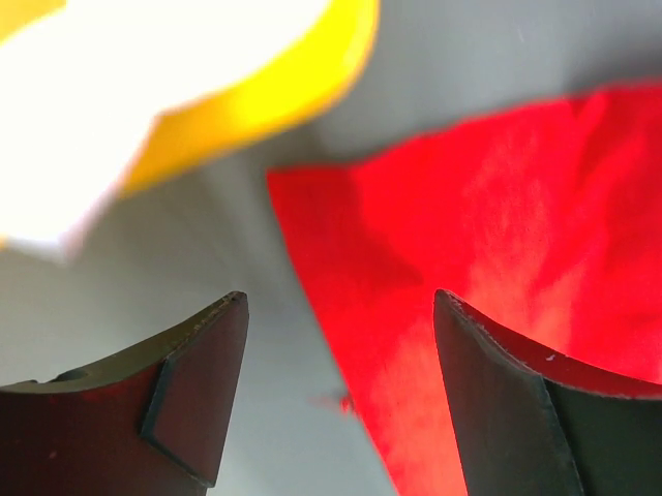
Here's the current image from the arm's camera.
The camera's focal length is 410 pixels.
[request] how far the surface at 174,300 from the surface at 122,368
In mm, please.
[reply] around 77 mm
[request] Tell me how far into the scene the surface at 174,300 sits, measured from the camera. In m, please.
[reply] around 0.153 m
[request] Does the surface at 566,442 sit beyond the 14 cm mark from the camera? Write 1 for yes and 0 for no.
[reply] 0
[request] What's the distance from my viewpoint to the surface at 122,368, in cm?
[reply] around 7.8 cm
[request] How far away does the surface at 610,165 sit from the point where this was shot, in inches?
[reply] around 5.4 in
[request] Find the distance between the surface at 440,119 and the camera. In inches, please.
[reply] around 5.1 in
